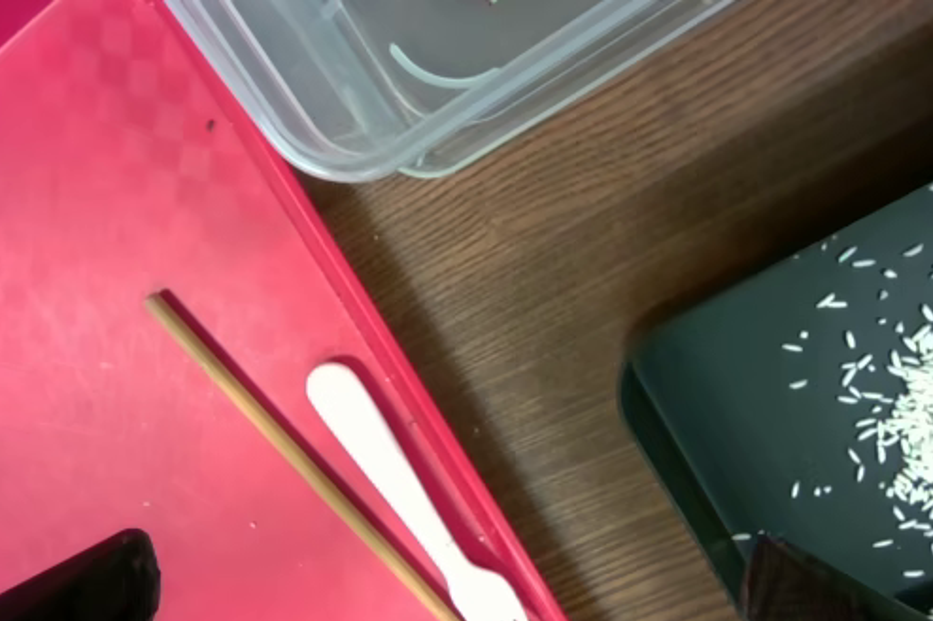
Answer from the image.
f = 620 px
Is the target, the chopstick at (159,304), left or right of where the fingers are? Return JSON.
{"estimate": "left"}
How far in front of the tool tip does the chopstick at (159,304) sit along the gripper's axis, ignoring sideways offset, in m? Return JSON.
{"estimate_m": 0.16}
